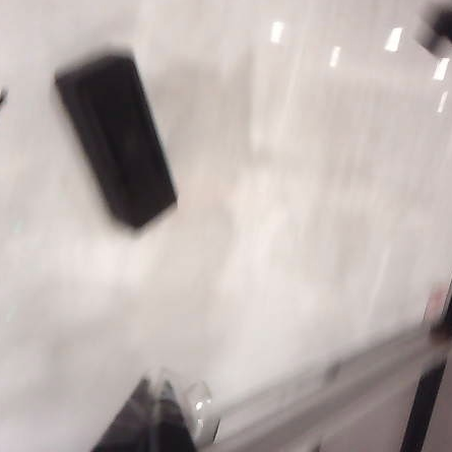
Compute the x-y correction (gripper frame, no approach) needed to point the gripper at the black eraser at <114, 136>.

left by 5.0 centimeters and down by 3.0 centimeters

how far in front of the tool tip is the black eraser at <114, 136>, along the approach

about 23.7 centimeters

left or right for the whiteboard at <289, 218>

right

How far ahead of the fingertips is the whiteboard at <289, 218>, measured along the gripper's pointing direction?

about 39.2 centimeters

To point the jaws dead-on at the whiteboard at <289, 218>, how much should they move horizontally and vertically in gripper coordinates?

right by 11.2 centimeters and down by 18.5 centimeters

